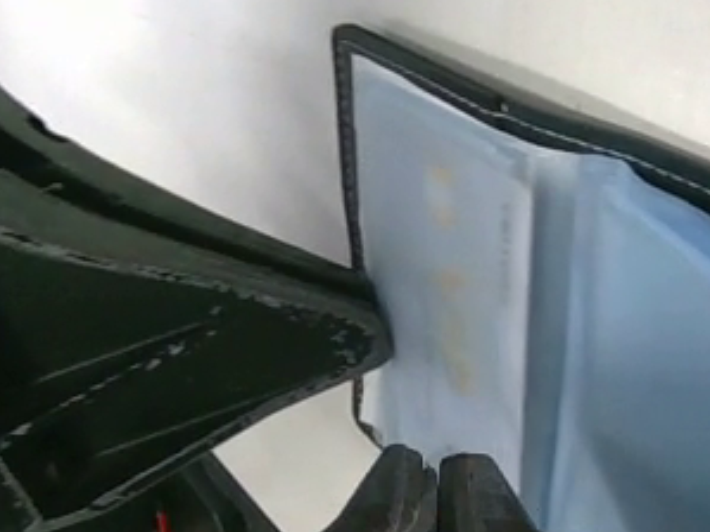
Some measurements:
Checking: how far is the point at (468, 257) from my camera right now? Tell me briefly. Roughly 17.0 cm from the viewpoint.
Length of the straight line joining the point at (231, 314) and the point at (635, 338)? Tell me briefly. ~8.6 cm
Is the point at (39, 5) further away from the camera than the point at (231, 314)? Yep.
What distance is the point at (153, 176) from the camera at? Answer in a sentence. The depth is 33.9 cm.
